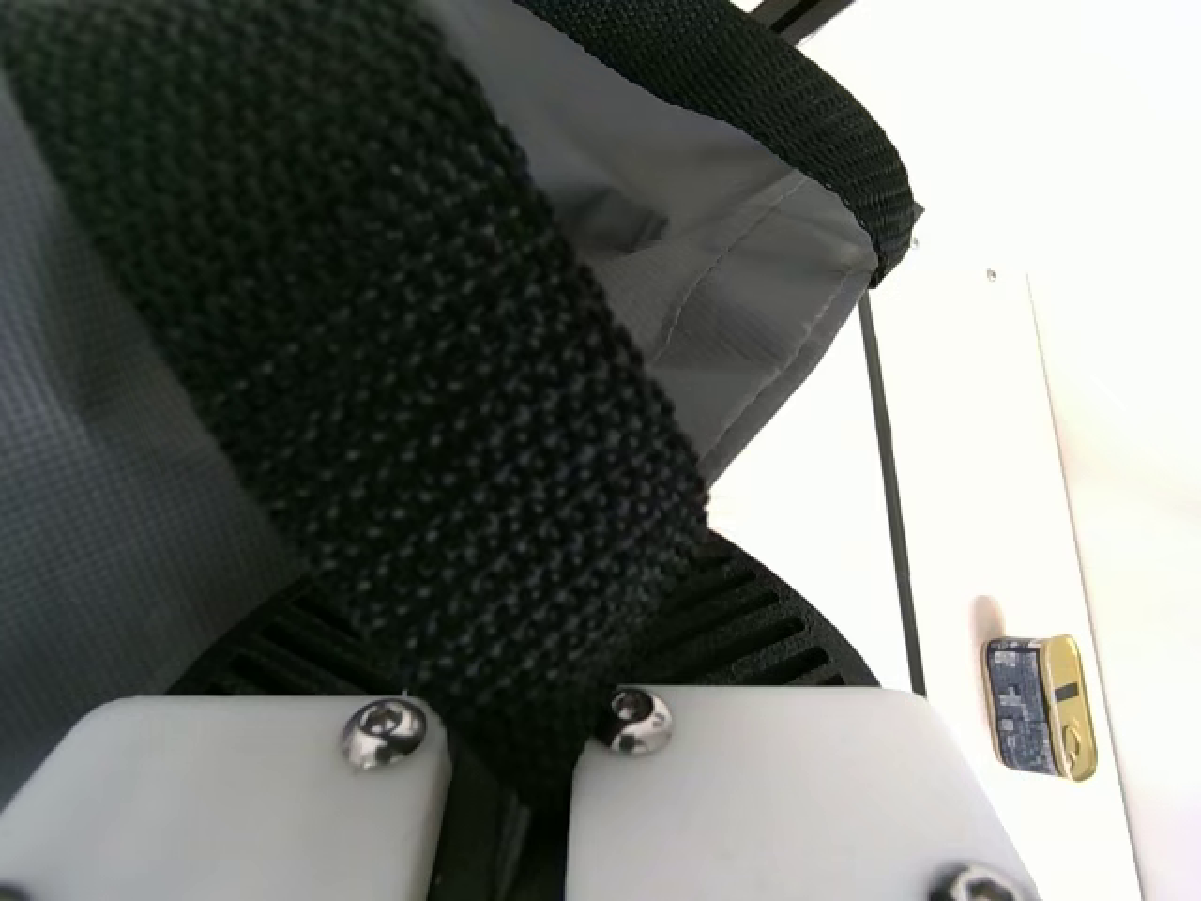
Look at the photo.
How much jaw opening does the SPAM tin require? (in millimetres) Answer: 68 mm.
